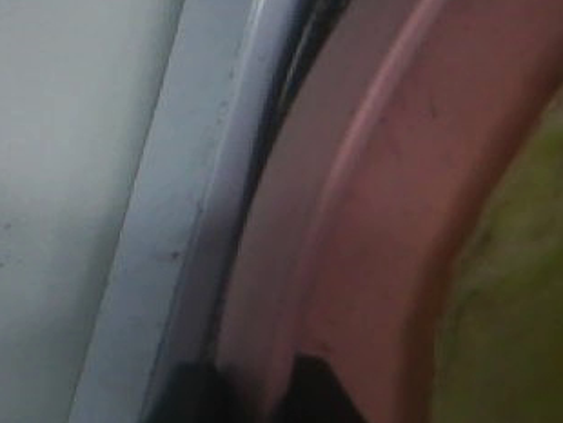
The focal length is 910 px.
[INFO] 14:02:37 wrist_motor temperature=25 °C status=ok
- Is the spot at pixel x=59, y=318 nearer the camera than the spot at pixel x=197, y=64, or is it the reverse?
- The spot at pixel x=197, y=64
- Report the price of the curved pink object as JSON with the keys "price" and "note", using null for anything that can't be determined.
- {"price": null, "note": "The price can't be told from the photo."}
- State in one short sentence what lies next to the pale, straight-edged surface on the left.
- A curved pink object is next to the pale surface.
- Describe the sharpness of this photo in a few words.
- Blurry and soft
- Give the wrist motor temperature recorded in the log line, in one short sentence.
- The wrist motor temperature was 25 °C.
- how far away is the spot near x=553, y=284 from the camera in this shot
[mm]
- About 144 mm
